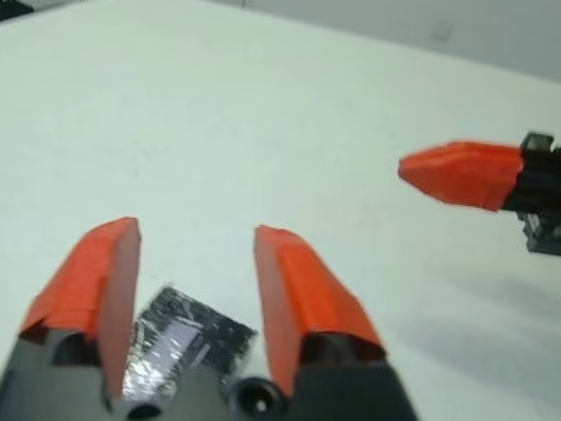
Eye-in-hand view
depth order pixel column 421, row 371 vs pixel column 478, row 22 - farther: Pixel column 478, row 22
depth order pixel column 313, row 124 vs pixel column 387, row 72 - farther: Pixel column 387, row 72
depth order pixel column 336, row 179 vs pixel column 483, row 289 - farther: Pixel column 336, row 179
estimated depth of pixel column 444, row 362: 266 mm
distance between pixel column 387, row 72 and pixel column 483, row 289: 419 mm
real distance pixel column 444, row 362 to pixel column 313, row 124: 293 mm
